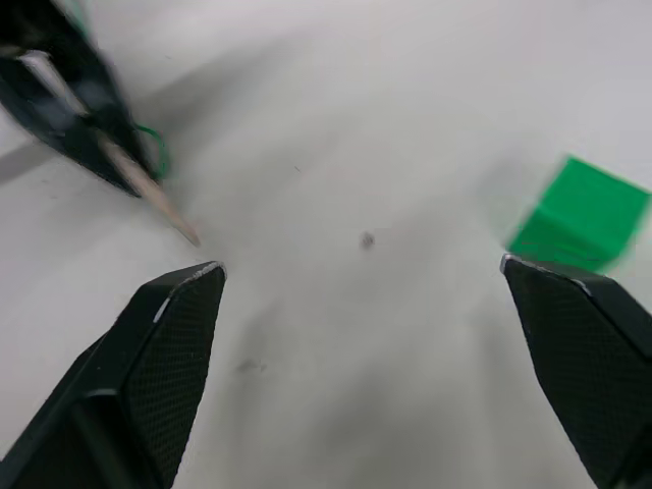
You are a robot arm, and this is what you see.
The distance from the camera to the green block near x=578, y=214 is 0.124 metres.
The distance from the camera to the point at x=586, y=356 is 0.070 metres.
The distance from the camera to the point at x=152, y=318 is 0.065 metres.
The distance from the camera to the point at x=72, y=38 is 0.140 metres.
The distance from the camera to the point at x=603, y=347 is 0.065 metres.
